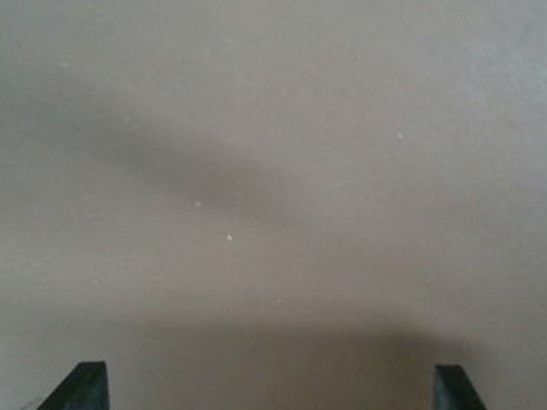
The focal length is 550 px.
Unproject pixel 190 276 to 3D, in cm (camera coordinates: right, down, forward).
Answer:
(-4.8, 4.2, 32.6)

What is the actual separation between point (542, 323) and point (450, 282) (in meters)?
0.061

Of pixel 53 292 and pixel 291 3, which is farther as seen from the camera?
pixel 53 292

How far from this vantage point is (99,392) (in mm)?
149

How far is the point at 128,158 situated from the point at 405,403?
0.726ft

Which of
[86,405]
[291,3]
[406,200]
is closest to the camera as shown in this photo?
[86,405]

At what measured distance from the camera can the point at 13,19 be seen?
0.953ft

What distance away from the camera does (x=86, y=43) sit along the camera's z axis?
291 millimetres

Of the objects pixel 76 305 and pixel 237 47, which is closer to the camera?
pixel 237 47

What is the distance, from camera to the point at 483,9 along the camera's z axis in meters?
0.269

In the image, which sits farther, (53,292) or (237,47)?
(53,292)

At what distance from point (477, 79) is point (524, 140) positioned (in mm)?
42

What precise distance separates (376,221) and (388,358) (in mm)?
88

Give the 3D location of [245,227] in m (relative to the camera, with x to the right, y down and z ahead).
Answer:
(-0.015, 0.012, 0.314)

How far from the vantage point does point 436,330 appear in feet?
1.063

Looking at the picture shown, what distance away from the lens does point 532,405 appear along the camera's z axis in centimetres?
33.4

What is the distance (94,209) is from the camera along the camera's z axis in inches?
12.55

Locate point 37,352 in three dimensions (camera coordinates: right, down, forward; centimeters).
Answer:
(-14.5, 9.1, 35.0)

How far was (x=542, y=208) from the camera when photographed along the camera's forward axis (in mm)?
297

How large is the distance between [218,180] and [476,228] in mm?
146

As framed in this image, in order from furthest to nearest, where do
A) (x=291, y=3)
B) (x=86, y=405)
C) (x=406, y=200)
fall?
1. (x=406, y=200)
2. (x=291, y=3)
3. (x=86, y=405)

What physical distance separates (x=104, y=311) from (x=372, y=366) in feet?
0.539

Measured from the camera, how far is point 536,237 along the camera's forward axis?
30.2 centimetres
